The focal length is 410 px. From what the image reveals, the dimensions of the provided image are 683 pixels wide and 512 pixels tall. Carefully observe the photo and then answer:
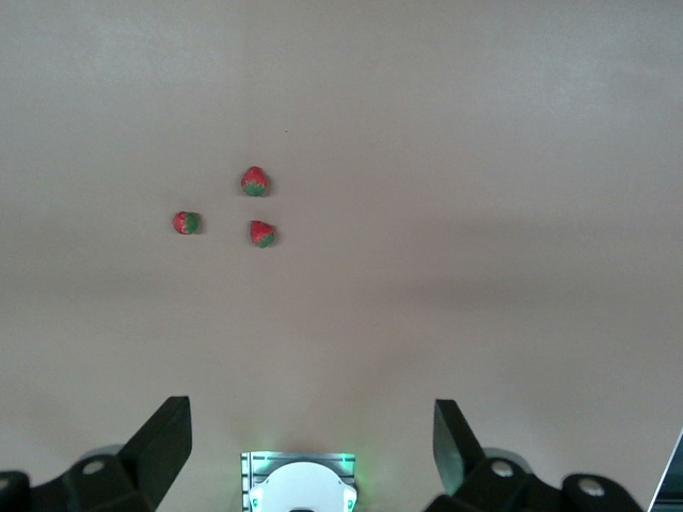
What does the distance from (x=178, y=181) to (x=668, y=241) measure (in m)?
0.71

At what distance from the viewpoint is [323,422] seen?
2.256 feet

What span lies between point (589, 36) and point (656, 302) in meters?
0.41

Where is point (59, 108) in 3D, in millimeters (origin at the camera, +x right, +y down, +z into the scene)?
(-360, -189, 517)

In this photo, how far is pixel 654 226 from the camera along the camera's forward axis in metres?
0.60

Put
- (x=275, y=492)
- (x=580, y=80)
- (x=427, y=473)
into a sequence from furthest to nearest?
(x=427, y=473) > (x=275, y=492) > (x=580, y=80)

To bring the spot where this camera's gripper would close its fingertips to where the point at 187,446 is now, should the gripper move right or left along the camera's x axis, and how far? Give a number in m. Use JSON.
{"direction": "left", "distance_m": 0.045}

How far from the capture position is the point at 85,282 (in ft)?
1.94

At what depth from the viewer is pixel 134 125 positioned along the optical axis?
527 mm

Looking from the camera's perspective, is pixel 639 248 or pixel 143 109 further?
pixel 639 248

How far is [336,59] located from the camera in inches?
20.11

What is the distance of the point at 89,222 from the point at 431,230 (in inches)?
18.77

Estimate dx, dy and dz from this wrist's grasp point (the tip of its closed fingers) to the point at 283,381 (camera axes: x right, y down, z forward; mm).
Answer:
(-86, 138, 494)

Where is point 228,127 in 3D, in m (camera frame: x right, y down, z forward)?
(-0.149, -0.169, 0.533)

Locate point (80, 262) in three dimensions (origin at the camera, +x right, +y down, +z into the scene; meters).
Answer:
(-0.375, 0.008, 0.583)

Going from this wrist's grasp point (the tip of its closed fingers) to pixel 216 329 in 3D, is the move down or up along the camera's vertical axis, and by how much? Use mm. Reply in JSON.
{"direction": "down", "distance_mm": 48}

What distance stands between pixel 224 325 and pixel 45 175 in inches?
12.33

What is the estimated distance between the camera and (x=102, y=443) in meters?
0.68

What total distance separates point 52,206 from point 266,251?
0.29 m

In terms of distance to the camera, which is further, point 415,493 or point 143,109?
point 415,493

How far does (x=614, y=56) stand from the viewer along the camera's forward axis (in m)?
0.52

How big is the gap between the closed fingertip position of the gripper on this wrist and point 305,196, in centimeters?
42.9

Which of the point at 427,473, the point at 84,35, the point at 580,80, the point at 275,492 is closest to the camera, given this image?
the point at 84,35

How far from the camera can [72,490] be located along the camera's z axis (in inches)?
3.78

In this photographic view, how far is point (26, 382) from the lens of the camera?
64.0 centimetres

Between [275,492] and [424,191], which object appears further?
[275,492]

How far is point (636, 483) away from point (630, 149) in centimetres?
61.9
